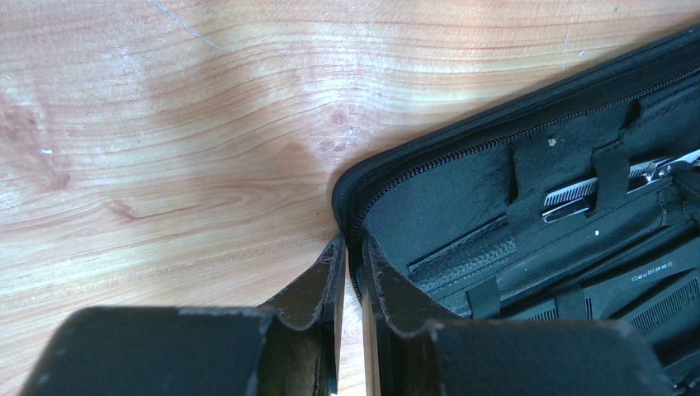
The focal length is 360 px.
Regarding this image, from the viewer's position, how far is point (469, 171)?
0.153 m

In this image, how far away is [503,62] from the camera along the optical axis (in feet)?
0.451

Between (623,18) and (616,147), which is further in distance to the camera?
(616,147)

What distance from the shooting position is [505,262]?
0.186 metres

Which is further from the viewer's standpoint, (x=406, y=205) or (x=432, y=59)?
(x=406, y=205)

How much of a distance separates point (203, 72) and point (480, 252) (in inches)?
5.61

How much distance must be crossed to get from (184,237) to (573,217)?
18.7cm

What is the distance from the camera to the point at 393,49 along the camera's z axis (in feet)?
0.396

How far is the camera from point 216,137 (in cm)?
11.5

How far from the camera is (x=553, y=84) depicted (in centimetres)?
15.0

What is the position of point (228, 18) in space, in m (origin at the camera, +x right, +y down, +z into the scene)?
(-0.036, -0.052, 0.101)

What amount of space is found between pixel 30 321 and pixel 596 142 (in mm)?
244

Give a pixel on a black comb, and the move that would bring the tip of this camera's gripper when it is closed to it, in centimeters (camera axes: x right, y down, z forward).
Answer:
[660, 299], offset (19.7, 4.5, 7.7)

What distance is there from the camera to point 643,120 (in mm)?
169

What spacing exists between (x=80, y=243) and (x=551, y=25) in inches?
7.38

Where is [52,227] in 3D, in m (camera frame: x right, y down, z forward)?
(-0.096, 0.008, 0.111)

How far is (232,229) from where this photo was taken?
133 millimetres

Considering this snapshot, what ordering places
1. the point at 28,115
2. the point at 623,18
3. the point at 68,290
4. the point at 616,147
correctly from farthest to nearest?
the point at 616,147
the point at 623,18
the point at 68,290
the point at 28,115
